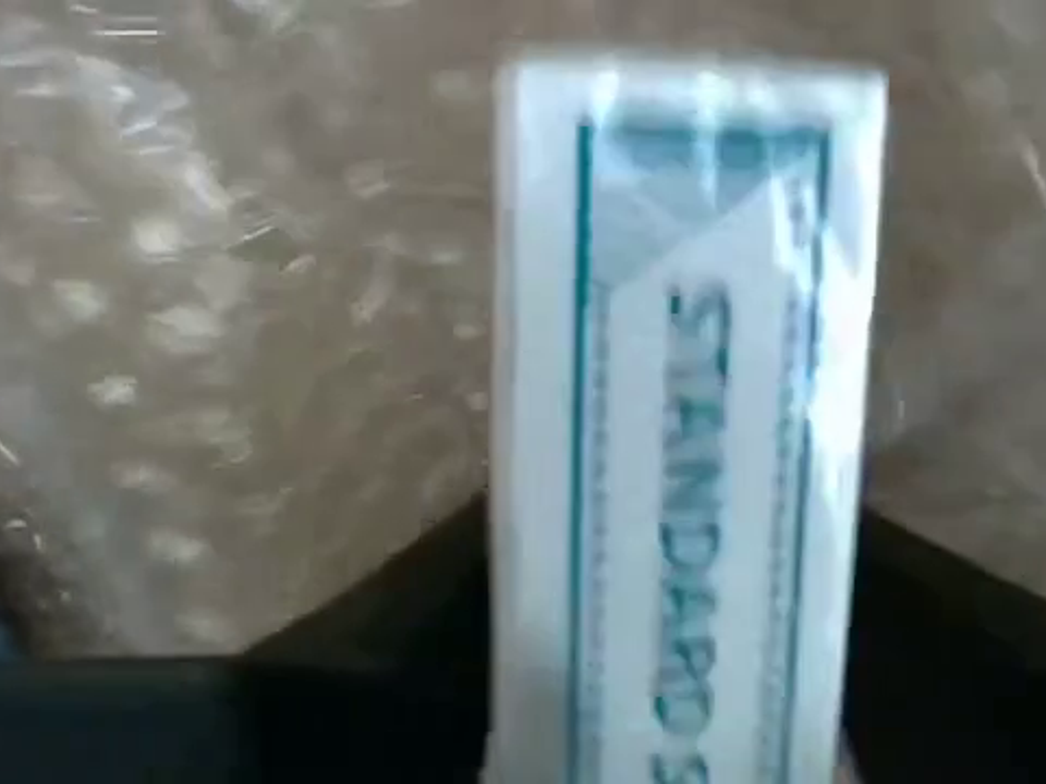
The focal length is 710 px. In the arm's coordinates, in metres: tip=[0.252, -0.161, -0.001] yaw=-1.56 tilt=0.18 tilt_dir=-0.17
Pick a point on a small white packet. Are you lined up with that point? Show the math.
Small white packet: pixel (691, 414)
Where the gripper would land: (660, 511)
Offset right in the image ~ -0.003 m
Offset up in the image ~ 0.025 m
Image right, in the arm's axes = (cos(yaw), sin(yaw)) = (cos(-1.56), sin(-1.56)) = (0.011, -1.000)
Image up, in the arm's axes = (-sin(yaw), cos(yaw)) = (1.000, 0.011)
Move = offset right * image right + offset up * image up = -0.003 * (0.011, -1.000) + 0.025 * (1.000, 0.011) = (0.025, 0.003) m
Goal = tip + move = (0.252, -0.161) + (0.025, 0.003) = (0.277, -0.158) m
Distance to move = sqrt(0.025**2 + 0.003**2) = 0.025 m
Lined up (within 0.02 m)? 0.025 >= 0.02, so no
